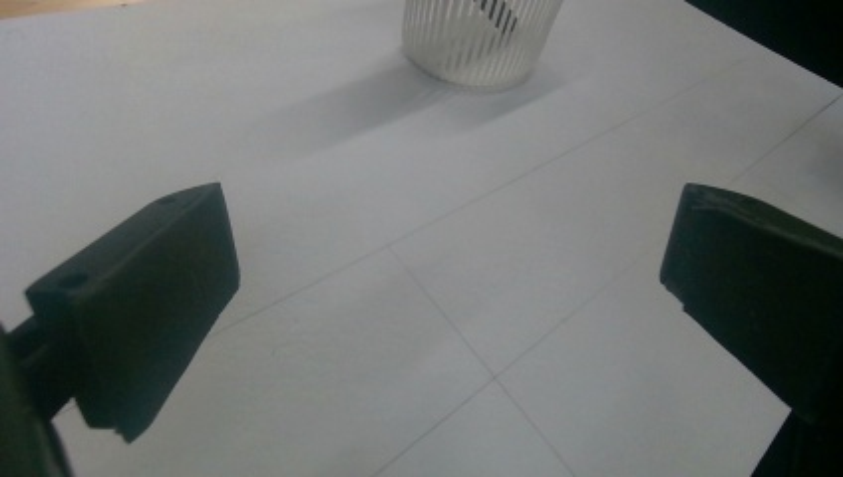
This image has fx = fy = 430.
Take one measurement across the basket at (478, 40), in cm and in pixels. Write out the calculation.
Actual size ~ 11.4 cm
Edges: (402, 44), (543, 44)
Size in pixels = 543 - 402 = 141 px
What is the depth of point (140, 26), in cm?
32.7
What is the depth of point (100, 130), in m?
0.261
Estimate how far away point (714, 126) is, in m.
0.389
